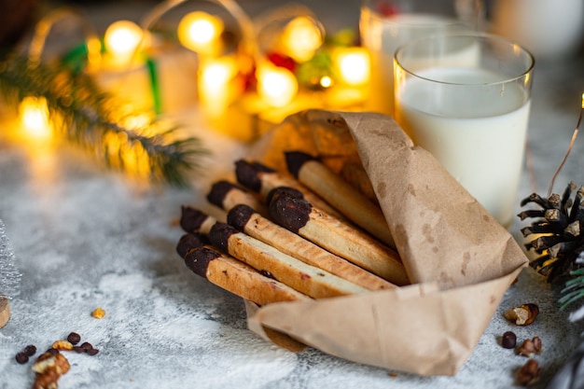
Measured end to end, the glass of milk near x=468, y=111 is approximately 11.9cm.
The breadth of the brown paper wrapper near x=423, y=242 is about 14.5cm.
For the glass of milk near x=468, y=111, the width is 7.6cm.
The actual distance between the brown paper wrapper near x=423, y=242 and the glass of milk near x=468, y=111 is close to 10.0cm.
